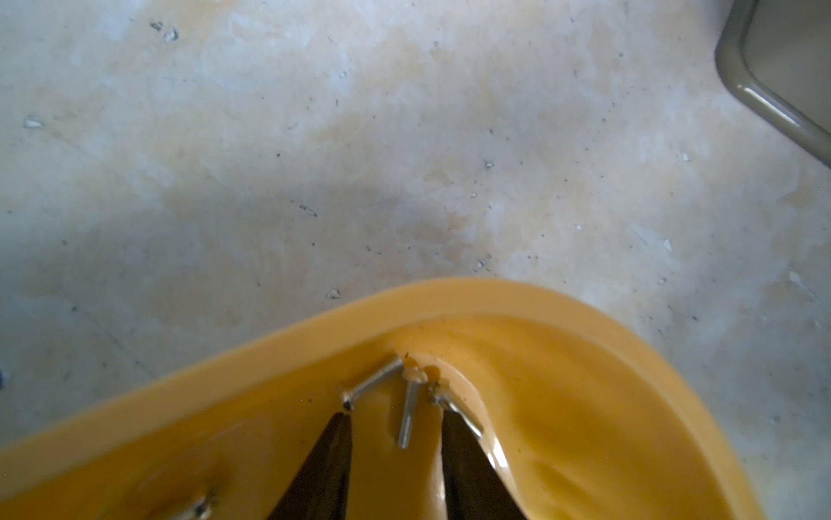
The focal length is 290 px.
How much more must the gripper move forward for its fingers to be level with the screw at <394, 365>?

0.4 inches

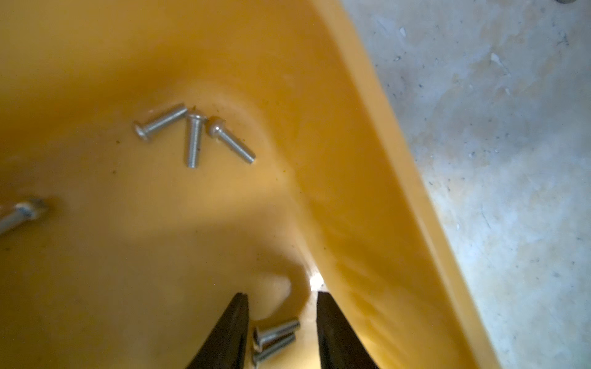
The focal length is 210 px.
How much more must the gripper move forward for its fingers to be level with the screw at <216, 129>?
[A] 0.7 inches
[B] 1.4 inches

[B]

